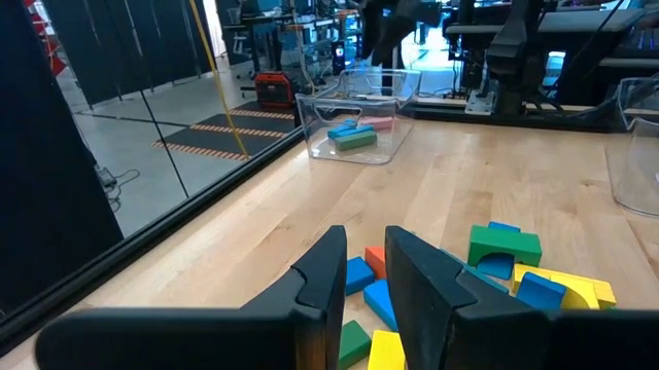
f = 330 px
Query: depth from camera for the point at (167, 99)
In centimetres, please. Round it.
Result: 462 cm
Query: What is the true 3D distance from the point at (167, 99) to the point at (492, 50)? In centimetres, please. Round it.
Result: 487 cm
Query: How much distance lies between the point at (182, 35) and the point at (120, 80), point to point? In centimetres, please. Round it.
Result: 128 cm
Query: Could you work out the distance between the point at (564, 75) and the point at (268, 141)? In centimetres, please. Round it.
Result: 236 cm
